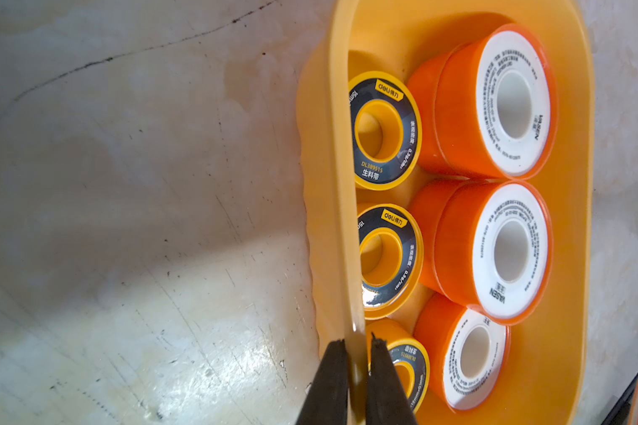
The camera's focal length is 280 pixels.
1. Distance of the orange-rimmed sealing tape at pixel <406, 350> from the gripper fingertips? Roughly is fine.
Around 0.07 metres
